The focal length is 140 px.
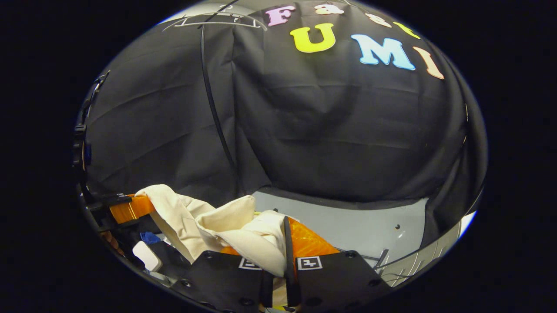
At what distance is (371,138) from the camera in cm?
64.8

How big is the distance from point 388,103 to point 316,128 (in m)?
0.46

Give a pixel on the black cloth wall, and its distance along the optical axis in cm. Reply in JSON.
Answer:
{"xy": [339, 143], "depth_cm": 74.6}

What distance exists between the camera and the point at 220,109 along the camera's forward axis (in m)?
0.84

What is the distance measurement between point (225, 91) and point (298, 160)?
75.7 cm

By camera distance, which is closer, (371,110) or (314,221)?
(371,110)

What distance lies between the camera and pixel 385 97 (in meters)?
0.51

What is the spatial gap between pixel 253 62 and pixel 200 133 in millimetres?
653

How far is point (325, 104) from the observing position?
675 millimetres

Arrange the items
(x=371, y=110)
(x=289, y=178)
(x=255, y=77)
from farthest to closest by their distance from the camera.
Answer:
(x=289, y=178), (x=255, y=77), (x=371, y=110)

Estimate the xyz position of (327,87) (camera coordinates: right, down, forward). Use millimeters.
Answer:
(256, -442, 627)

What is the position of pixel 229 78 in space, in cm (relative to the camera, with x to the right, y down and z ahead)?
(-36.3, -67.6, 80.2)

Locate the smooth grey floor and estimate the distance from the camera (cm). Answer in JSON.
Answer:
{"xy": [348, 228], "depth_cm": 71.7}

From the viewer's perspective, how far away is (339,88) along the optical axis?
0.60 m

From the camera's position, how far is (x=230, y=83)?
32.50 inches

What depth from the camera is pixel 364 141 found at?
0.68 m

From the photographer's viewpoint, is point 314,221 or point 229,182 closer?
point 314,221

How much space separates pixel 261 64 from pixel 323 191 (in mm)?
1094

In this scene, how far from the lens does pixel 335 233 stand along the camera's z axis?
71.2cm
